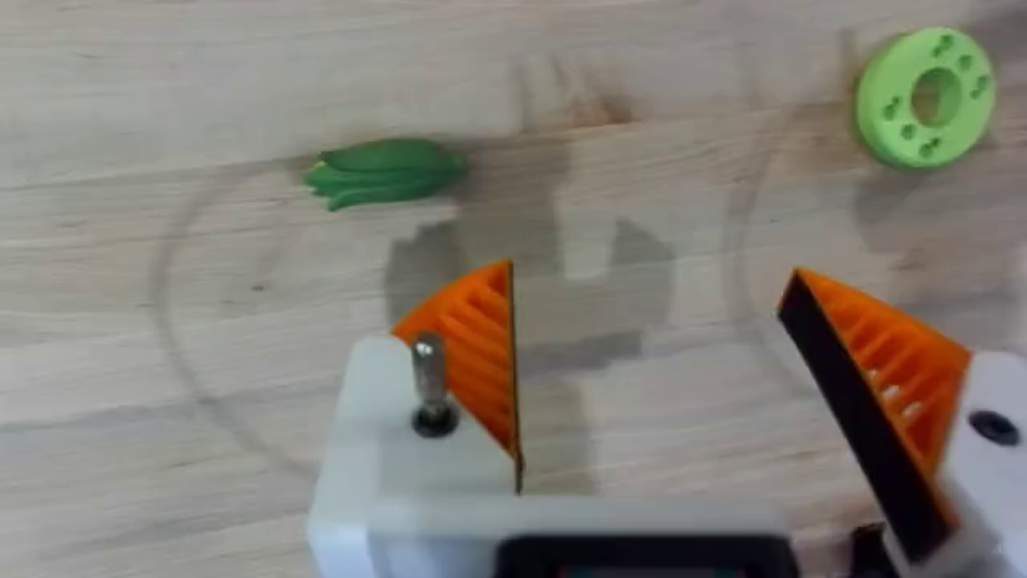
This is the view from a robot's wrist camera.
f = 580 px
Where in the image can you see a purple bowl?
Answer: I can't answer that: there isn't a purple bowl in the photo.
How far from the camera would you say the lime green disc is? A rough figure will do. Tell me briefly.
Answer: It's about 40 cm away.
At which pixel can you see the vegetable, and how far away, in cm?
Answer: <385, 169>, 36 cm
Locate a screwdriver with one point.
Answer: I don't see a screwdriver.
